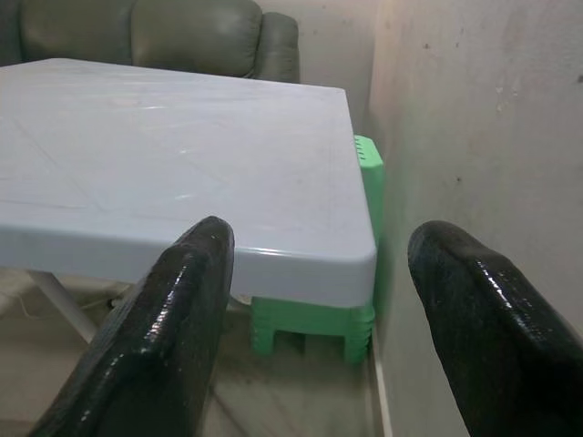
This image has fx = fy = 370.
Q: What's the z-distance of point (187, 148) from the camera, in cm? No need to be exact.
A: Its depth is about 44 cm.
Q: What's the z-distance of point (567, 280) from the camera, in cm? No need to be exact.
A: Its depth is about 33 cm.
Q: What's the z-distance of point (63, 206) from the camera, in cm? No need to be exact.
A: Its depth is about 29 cm.
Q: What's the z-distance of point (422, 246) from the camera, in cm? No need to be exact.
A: Its depth is about 10 cm.
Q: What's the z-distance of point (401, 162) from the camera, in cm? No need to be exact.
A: Its depth is about 99 cm.
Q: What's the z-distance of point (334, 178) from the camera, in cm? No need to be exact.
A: Its depth is about 38 cm.
